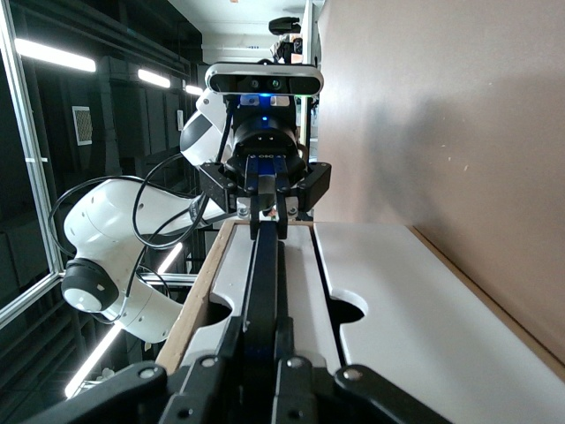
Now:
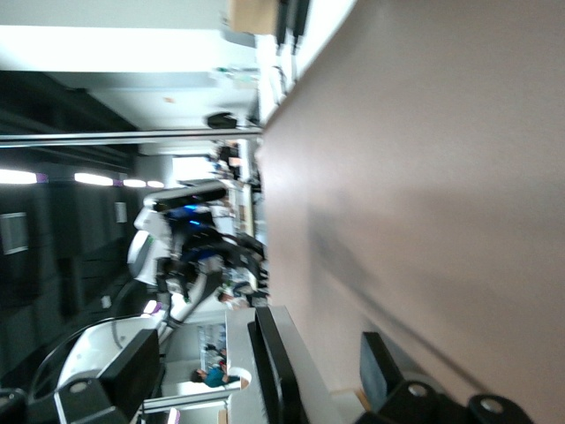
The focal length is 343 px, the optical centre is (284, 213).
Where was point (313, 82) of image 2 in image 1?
out of view
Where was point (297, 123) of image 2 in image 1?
out of view
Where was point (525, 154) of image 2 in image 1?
out of view
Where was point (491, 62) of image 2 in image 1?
out of view
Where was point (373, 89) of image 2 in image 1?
out of view
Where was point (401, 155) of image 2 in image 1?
out of view
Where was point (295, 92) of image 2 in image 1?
out of view
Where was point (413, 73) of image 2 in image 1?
out of view
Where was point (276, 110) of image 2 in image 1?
out of view
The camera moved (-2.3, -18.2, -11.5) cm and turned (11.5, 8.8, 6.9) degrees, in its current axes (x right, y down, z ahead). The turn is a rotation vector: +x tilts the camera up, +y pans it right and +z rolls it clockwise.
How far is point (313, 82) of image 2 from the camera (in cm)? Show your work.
Same point in image 1: out of view, so can't triangulate
Depth ≈ 61.4 cm
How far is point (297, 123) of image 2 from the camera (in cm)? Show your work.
Same point in image 1: out of view, so can't triangulate
Depth ≈ 77.2 cm
